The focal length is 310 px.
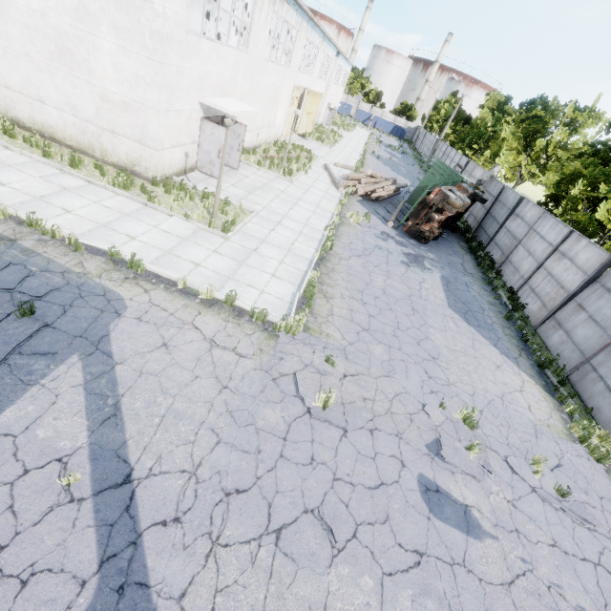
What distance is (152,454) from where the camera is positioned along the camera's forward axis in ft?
15.6

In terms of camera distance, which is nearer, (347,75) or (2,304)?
(2,304)

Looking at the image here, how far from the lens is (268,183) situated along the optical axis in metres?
16.4

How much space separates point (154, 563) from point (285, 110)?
2779 centimetres

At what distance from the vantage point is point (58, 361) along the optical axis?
541 centimetres

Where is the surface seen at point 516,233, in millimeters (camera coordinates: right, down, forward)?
(11865, -4063, 17219)

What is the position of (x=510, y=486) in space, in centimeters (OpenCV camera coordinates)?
(436, 385, 650)

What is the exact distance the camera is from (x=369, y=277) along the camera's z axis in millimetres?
11859

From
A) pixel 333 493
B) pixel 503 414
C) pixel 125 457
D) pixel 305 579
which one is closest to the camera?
pixel 305 579

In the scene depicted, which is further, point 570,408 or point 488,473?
point 570,408

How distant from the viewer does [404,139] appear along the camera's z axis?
68812 millimetres

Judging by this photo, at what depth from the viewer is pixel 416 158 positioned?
4866 cm

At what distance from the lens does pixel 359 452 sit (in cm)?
595

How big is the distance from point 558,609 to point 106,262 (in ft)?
36.9

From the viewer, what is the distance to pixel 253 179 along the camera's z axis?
16.1 metres

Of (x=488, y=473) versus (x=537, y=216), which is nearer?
(x=488, y=473)

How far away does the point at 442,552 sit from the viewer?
5.05 m

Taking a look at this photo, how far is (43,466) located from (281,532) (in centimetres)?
347

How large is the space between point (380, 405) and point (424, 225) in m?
12.6

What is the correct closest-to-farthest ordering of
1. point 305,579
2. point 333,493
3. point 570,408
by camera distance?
point 305,579 < point 333,493 < point 570,408

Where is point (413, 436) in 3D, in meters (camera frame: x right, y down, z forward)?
(2.37, 2.87, 6.68)

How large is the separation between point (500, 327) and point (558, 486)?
6.66 m

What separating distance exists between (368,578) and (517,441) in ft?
17.8
